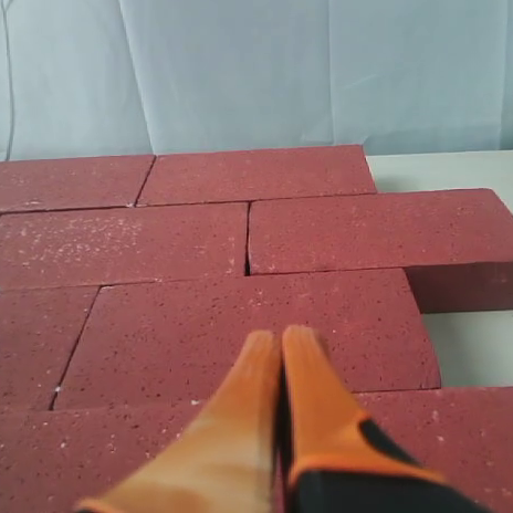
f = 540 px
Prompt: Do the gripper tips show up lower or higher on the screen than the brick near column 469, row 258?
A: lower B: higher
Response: A

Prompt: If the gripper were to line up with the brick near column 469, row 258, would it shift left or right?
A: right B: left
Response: A

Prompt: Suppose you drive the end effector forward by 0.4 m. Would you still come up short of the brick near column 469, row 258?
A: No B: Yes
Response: A

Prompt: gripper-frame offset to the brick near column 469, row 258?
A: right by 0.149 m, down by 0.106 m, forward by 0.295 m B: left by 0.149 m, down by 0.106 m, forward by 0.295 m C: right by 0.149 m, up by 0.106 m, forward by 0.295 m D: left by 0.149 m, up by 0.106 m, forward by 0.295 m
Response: A

